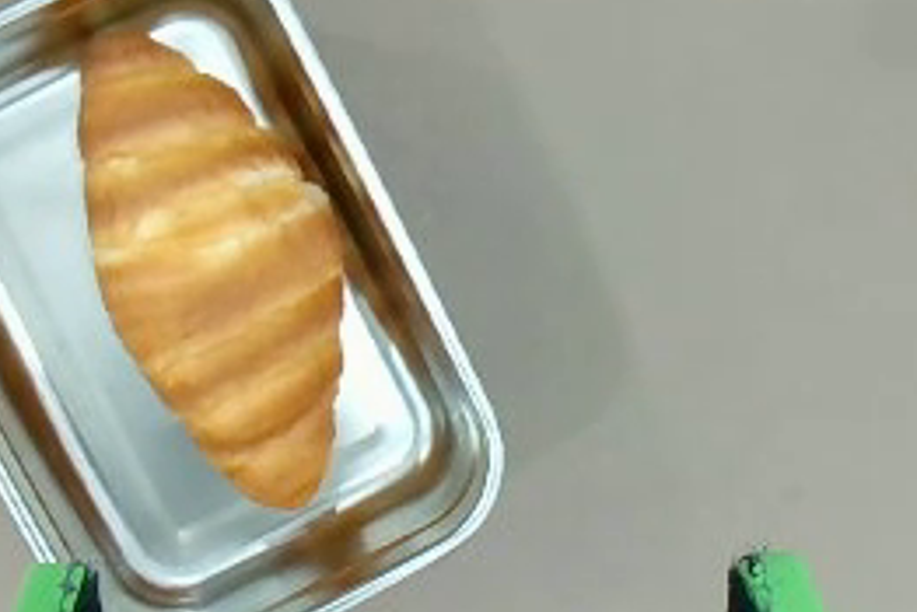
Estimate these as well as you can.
Measured along its longest side, the golden croissant seen at (215,236) is about 0.125 m.
The breadth of the golden croissant seen at (215,236) is about 0.068 m.
The camera's distance to the golden croissant seen at (215,236) comes out to 0.338 m.
